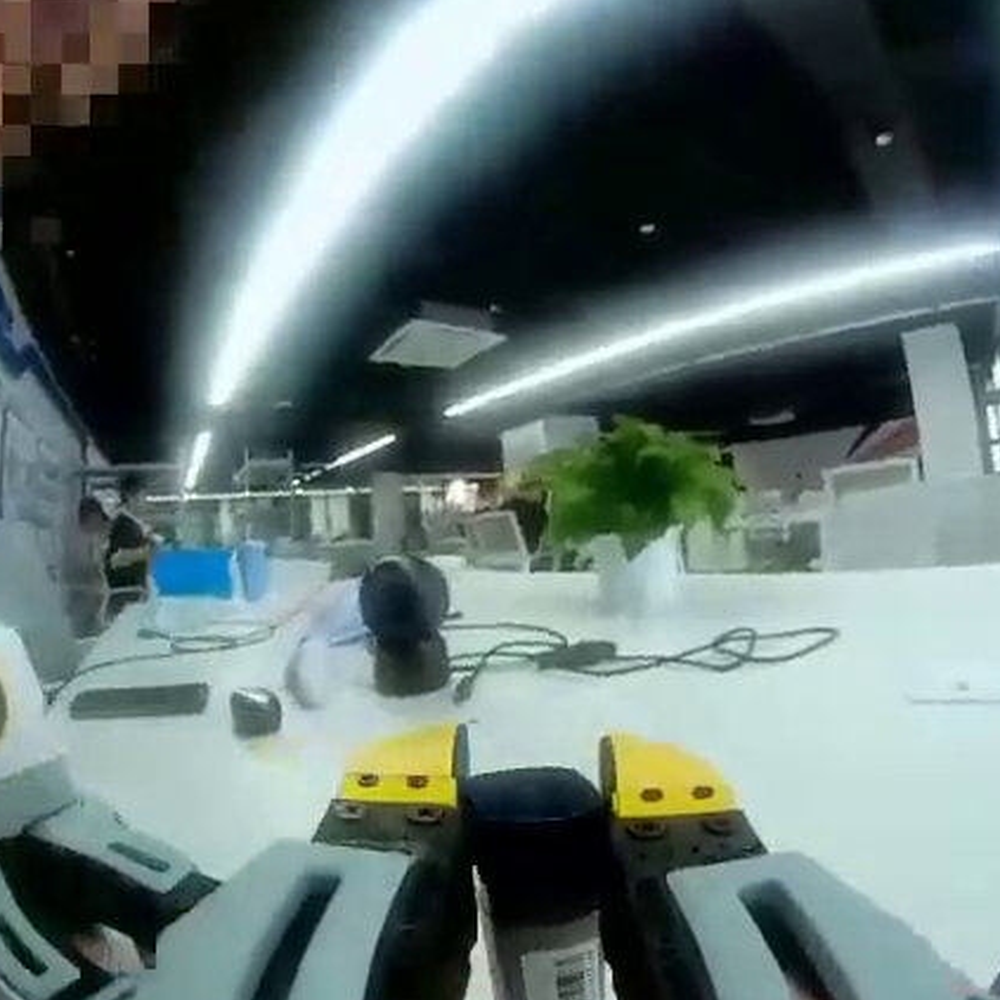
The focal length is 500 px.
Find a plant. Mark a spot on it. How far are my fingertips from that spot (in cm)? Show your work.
Where the fingertips would meet: at (598, 701), depth ≈ 12.8 cm
Plant: at (637, 483), depth ≈ 74.4 cm
Forward = object depth - fingertip depth = 74.4 - 12.8 = 61.6 cm
Right of the fingertips ≈ 10.9 cm
Down from the fingertips ≈ -7.5 cm
Straight-line distance = √(forward² + right² + down²) = √(61.6² + 10.9² + (-7.5)²) = 63.0 cm
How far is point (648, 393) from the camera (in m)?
5.135
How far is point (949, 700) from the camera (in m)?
0.270
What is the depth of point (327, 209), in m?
2.222
